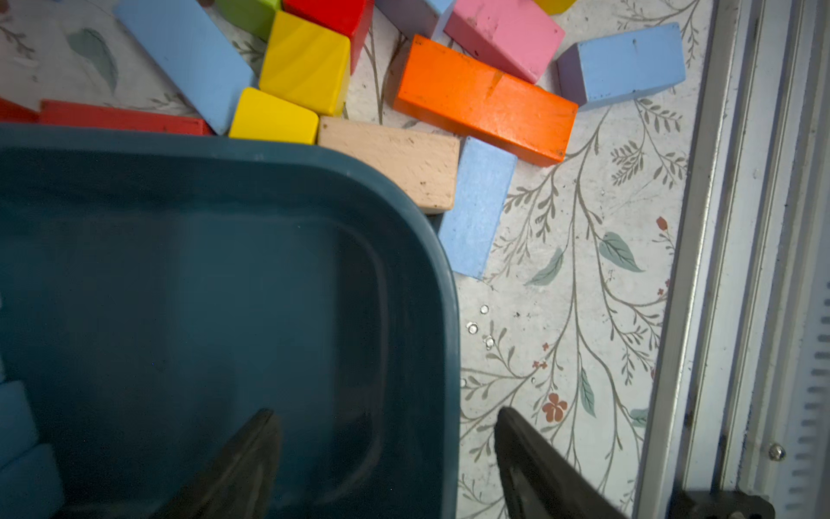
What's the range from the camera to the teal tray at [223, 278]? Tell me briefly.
Roughly 13.5 cm.
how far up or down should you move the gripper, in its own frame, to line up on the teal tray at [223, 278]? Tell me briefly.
Estimate: 1.9 cm up.
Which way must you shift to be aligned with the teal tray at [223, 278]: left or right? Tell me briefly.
It's left for the teal tray at [223, 278].
